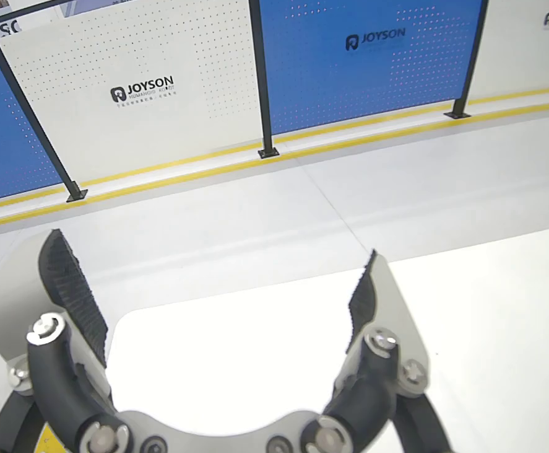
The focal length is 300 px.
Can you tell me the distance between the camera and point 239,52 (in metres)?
1.77

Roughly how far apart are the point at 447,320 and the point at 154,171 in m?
2.02

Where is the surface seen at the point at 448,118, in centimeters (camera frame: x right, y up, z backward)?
(123.2, 76.9, -230.5)

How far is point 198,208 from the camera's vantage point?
5.646 ft

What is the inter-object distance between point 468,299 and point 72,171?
2.27 m

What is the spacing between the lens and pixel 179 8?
5.099ft

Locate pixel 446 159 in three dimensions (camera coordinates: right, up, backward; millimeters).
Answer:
(1014, 394, -1915)

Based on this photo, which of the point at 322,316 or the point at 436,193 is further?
the point at 436,193

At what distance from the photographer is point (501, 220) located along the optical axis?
149.3 cm

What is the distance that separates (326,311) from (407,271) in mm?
148

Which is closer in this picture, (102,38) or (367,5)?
(102,38)

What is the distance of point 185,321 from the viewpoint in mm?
428

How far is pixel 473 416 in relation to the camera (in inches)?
12.52

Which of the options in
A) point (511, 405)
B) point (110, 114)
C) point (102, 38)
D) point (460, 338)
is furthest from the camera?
point (110, 114)

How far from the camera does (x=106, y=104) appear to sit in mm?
1711

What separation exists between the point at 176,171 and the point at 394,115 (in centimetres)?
160.8

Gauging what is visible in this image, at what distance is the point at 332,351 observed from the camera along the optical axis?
38.3cm

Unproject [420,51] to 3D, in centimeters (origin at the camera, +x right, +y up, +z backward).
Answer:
(94.0, 112.6, -207.0)

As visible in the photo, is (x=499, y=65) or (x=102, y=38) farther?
(x=499, y=65)

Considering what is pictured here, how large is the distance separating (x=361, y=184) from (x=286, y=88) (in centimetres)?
79.2

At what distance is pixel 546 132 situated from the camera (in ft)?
6.87

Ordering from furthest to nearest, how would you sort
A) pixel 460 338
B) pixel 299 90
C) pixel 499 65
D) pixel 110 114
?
pixel 499 65, pixel 299 90, pixel 110 114, pixel 460 338

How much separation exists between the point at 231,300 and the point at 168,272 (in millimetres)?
1019
